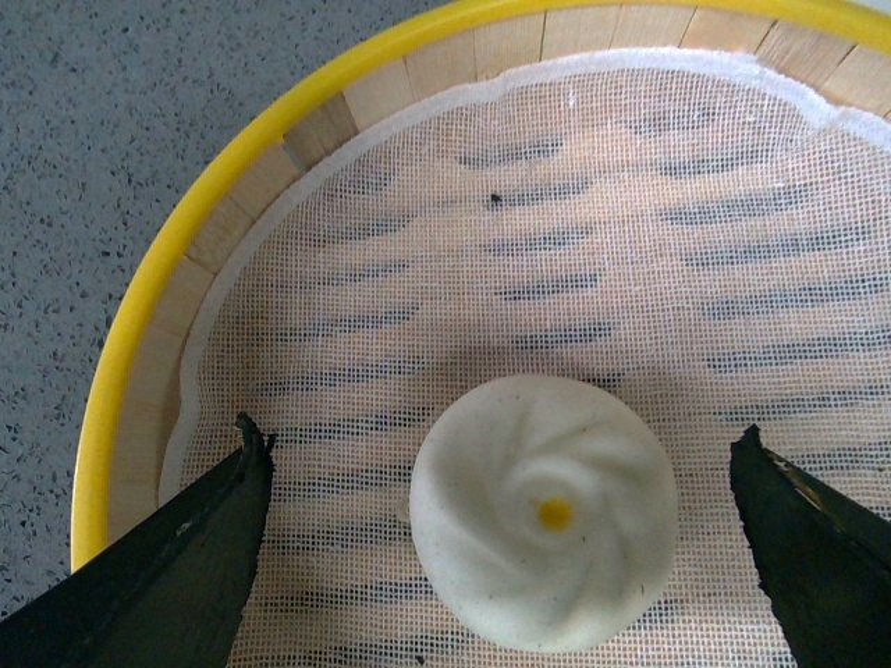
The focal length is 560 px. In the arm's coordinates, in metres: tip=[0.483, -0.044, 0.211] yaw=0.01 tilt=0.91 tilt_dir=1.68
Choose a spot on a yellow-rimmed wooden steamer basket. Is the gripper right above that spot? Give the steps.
Yellow-rimmed wooden steamer basket: pixel (830, 45)
Where the gripper would land: (494, 460)
Offset right in the picture ≈ 0.077 m
Offset up in the picture ≈ 0.090 m
Picture right, in the arm's axes = (cos(yaw), sin(yaw)) = (cos(0.01), sin(0.01)) = (1.000, 0.010)
Picture up, in the arm's axes = (-sin(yaw), cos(yaw)) = (-0.010, 1.000)
Move = offset right × picture right + offset up × picture up = 0.077 × (1.000, 0.010) + 0.090 × (-0.010, 1.000) = (0.076, 0.091) m
Target = tip + move = (0.483, -0.044) + (0.076, 0.091) = (0.559, 0.047) m
Distance to move = √(0.076² + 0.091²) = 0.119 m
Lined up (within 0.02 m)? 0.119 ≥ 0.02, so no
